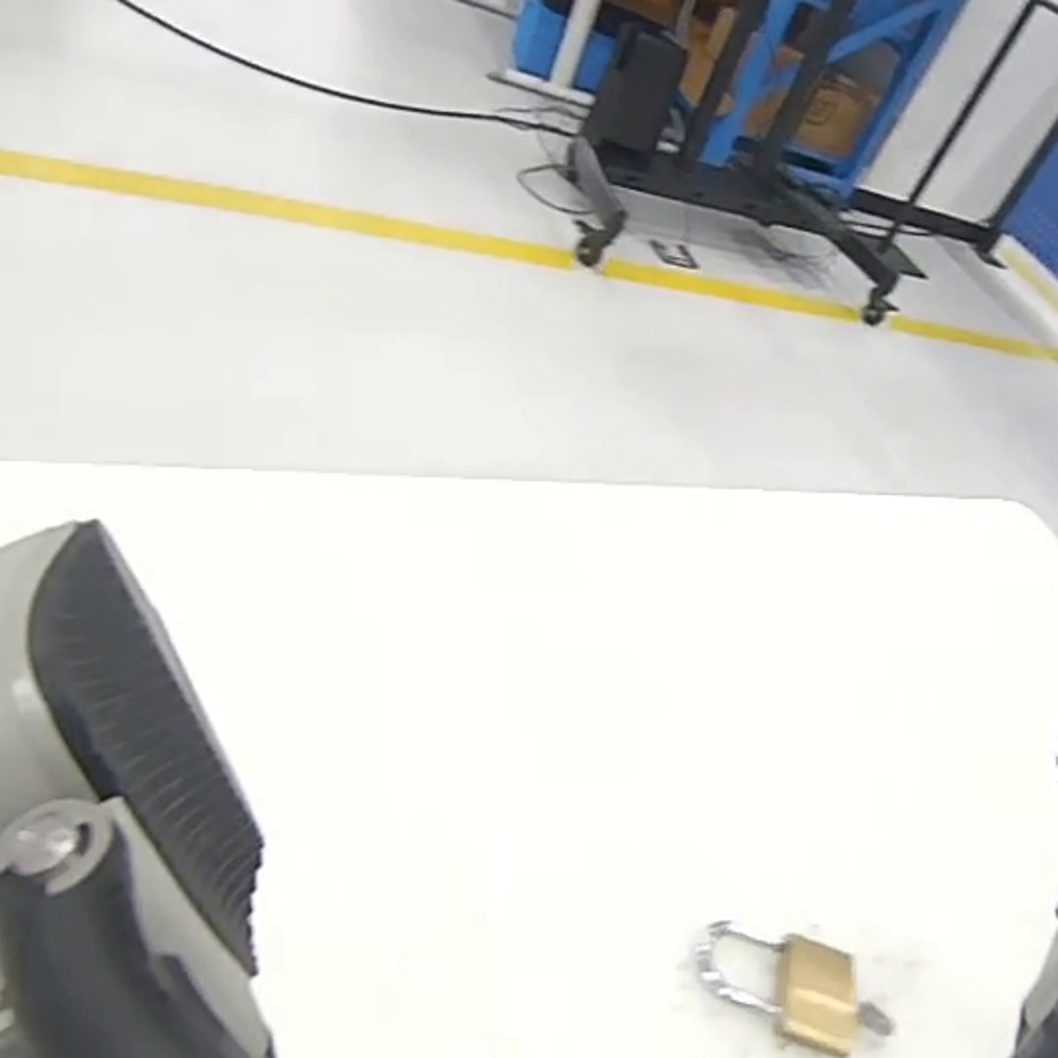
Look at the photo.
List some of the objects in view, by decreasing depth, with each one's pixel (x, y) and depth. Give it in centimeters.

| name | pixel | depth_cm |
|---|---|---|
| cardboard box | [841, 108] | 305.2 |
| brass padlock | [817, 1007] | 40.9 |

